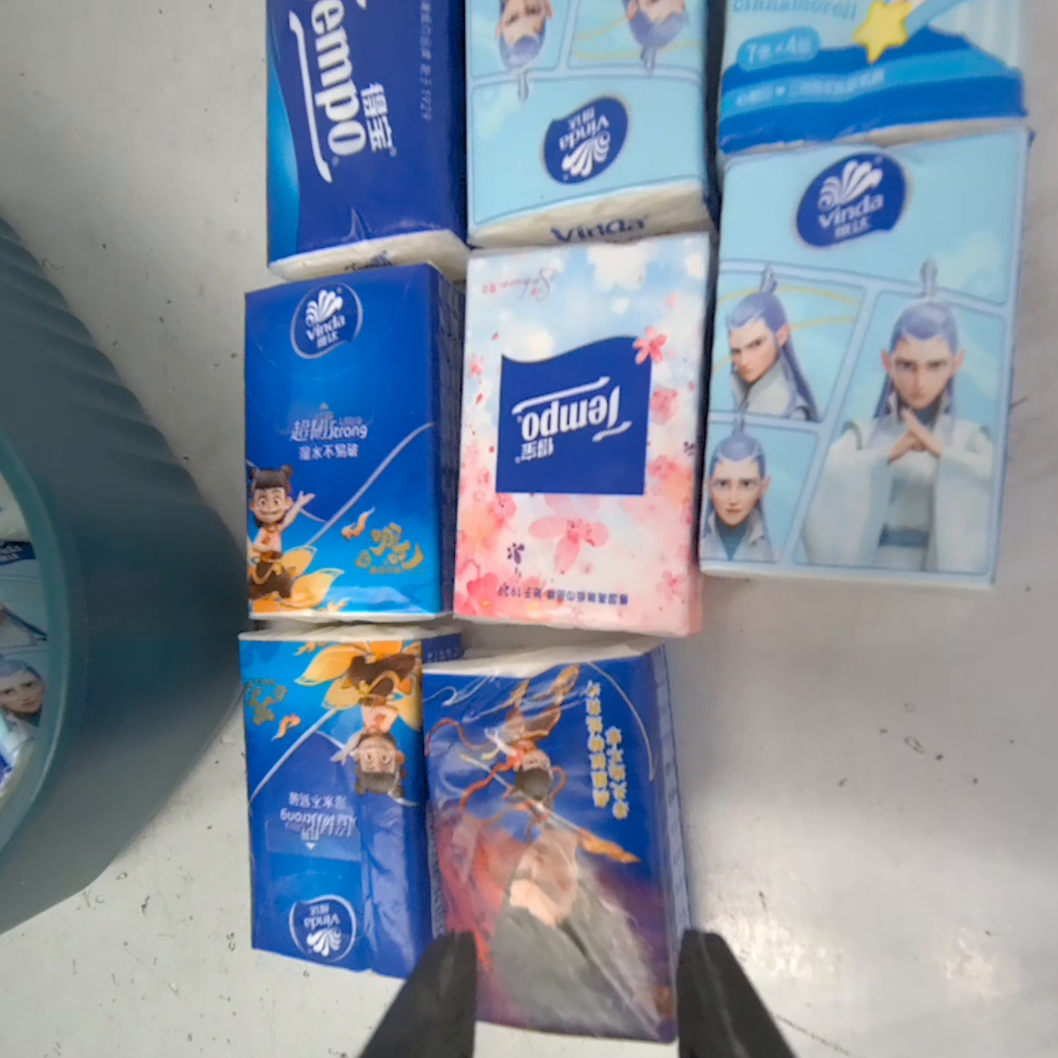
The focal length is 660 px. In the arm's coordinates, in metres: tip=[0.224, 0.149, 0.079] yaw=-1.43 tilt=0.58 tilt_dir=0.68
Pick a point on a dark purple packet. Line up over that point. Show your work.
Dark purple packet: pixel (558, 819)
Going straight down, the gripper lands at: (638, 870)
Error right in the picture ≈ -0.016 m
Error up in the picture ≈ 0.008 m
Picture right, in the arm's axes = (cos(yaw), sin(yaw)) = (cos(-1.43), sin(-1.43)) = (0.140, -0.990)
Picture up, in the arm's axes = (-sin(yaw), cos(yaw)) = (0.990, 0.140)
Move = error right · picture right + error up · picture up = -0.016 · (0.140, -0.990) + 0.008 · (0.990, 0.140) = (0.006, 0.017) m
New position = tip + move = (0.224, 0.149) + (0.006, 0.017) = (0.230, 0.166) m
Length of the move = √(0.006² + 0.017²) = 0.018 m
Lined up already (within 0.02 m)? 0.018 < 0.02, so yes
